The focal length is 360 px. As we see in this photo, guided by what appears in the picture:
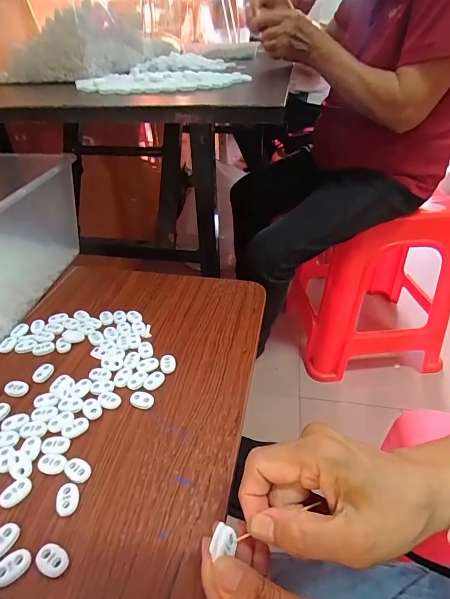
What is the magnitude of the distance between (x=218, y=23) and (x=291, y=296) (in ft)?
6.382

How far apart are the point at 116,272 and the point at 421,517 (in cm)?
45.4

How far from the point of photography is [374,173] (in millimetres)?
749

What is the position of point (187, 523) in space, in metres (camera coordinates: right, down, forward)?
(-0.027, 0.160, 0.257)

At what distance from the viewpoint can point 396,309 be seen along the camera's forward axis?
1.234 meters

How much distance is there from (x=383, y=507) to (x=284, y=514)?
5.5cm

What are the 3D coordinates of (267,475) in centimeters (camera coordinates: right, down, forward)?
(2.6, 10.7, 21.9)

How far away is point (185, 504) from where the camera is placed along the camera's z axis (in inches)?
10.57

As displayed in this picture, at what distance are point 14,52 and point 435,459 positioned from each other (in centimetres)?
79.9

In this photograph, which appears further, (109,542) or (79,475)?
(79,475)

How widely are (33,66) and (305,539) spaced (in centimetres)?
76.5

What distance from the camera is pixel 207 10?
2093mm

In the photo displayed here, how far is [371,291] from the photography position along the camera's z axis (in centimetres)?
129.9

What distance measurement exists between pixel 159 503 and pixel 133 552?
0.034 meters

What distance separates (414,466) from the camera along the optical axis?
0.760 feet

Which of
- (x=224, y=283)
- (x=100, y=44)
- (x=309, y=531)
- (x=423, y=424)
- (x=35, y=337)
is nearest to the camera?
(x=309, y=531)

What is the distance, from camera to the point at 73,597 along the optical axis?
0.732 feet

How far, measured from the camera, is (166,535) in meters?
0.251

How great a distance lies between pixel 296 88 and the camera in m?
1.671

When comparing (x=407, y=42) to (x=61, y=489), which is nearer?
(x=61, y=489)

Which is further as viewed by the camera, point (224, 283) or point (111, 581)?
point (224, 283)

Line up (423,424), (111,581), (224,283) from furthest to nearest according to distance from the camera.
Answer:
(224,283) → (423,424) → (111,581)

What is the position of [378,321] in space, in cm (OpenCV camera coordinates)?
(52.0, 7.3, 121.7)
